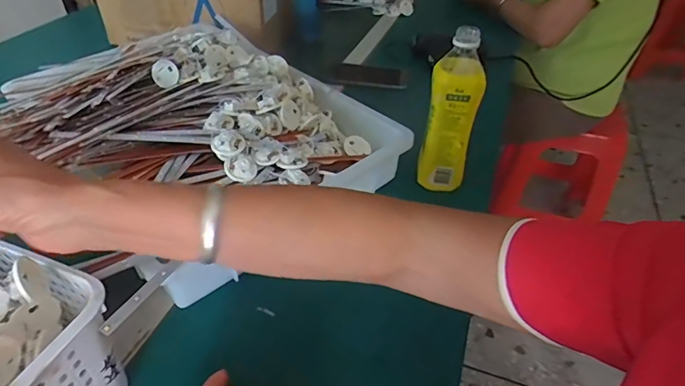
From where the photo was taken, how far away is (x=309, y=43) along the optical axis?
1038 millimetres

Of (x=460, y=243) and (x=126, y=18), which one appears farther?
(x=126, y=18)

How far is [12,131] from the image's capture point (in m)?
0.527

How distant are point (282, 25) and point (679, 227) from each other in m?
0.933

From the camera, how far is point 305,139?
1.900 ft

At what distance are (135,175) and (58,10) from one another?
2.232 meters

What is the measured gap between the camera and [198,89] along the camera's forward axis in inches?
25.05

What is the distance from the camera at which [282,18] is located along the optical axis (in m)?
1.013

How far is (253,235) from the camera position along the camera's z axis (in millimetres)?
313

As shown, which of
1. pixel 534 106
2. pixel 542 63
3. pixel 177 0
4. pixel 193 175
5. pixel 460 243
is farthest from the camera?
pixel 534 106

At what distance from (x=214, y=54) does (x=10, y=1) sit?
1887 millimetres

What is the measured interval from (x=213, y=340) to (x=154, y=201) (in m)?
0.229

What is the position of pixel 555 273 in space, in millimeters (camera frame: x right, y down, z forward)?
(131, 50, 274)

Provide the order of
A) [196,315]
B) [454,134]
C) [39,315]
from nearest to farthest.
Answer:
[39,315], [196,315], [454,134]

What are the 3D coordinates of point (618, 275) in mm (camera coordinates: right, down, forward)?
(156, 47, 252)

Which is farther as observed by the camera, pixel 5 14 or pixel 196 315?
pixel 5 14

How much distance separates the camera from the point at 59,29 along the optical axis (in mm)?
1537

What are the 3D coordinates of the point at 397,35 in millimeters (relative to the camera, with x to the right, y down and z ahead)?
(144, -412, 1165)

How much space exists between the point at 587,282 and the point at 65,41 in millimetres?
1795

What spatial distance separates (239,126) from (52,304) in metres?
0.288

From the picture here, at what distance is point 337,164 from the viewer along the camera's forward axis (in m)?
0.592

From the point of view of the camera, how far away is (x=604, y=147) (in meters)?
1.332

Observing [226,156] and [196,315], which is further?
[226,156]
